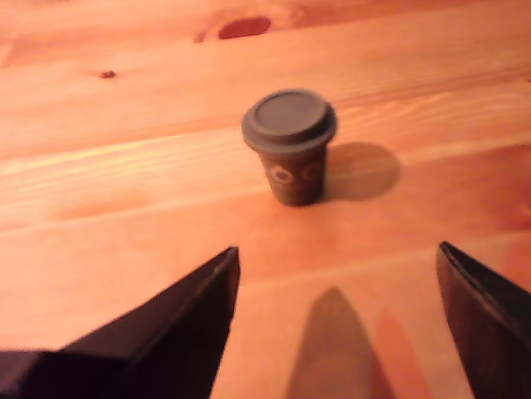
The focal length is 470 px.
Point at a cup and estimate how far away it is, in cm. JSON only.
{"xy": [290, 127], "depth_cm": 16.6}
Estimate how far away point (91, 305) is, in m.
0.165
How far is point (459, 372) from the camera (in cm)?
14.1
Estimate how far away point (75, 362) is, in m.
0.064
